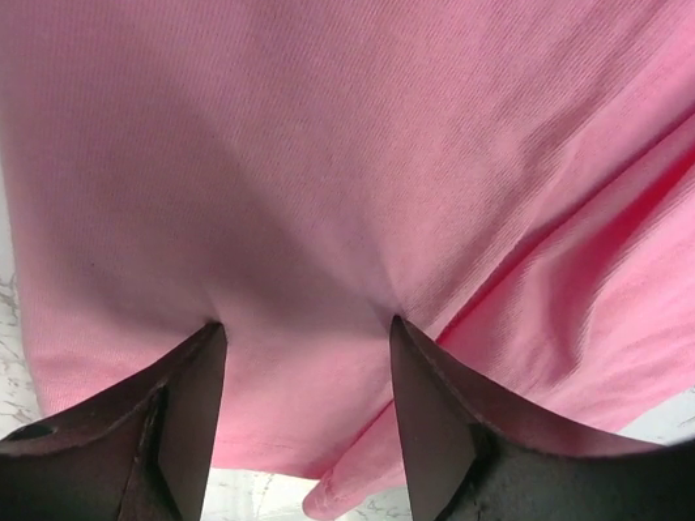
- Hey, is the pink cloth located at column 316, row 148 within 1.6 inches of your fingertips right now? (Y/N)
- N.
